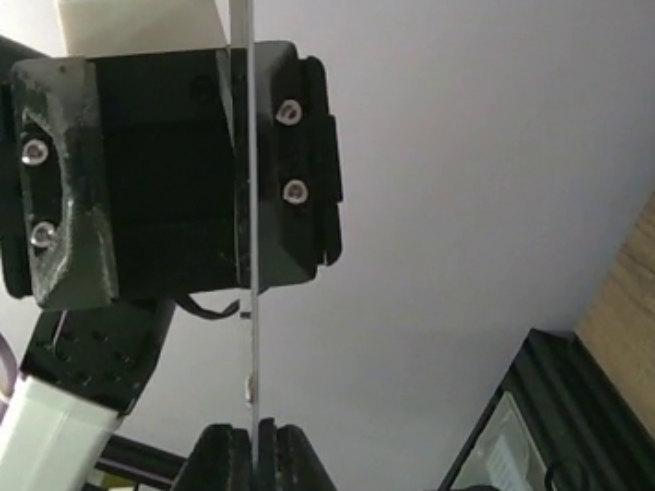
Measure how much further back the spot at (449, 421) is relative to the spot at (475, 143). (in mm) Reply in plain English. Depth difference is 126 mm.
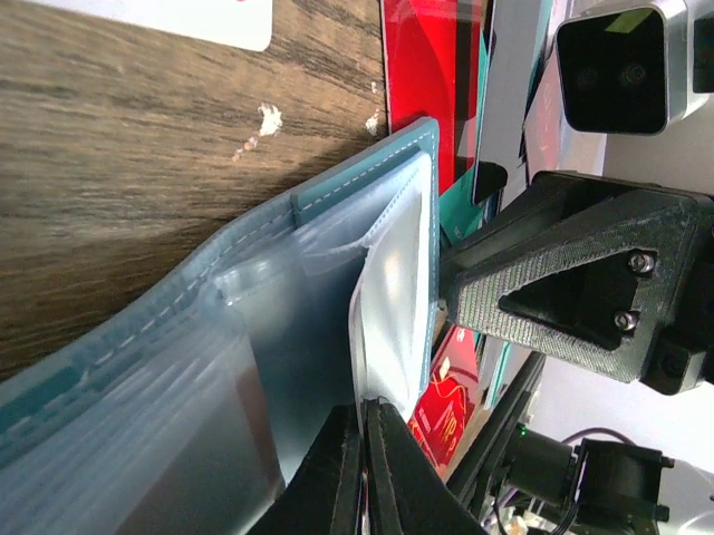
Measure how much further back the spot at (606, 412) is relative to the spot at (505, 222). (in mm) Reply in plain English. Depth difference is 556 mm.
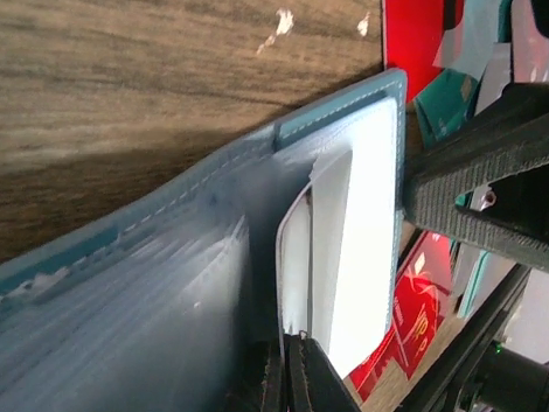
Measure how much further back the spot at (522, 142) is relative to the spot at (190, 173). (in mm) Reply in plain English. Depth difference is 55 mm.
